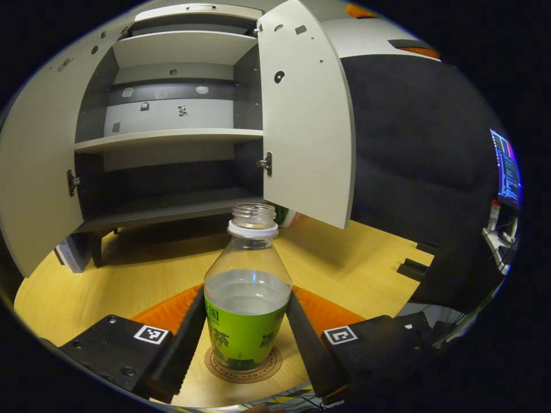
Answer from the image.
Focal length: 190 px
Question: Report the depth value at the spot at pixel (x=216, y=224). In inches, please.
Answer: 24.1in.

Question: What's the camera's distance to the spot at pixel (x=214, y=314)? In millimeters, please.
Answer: 96mm.

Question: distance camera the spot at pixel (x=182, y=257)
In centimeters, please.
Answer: 39.8cm.

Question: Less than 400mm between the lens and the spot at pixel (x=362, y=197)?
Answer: No.

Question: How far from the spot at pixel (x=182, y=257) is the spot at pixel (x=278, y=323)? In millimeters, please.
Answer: 376mm.

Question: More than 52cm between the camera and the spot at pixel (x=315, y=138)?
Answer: No.

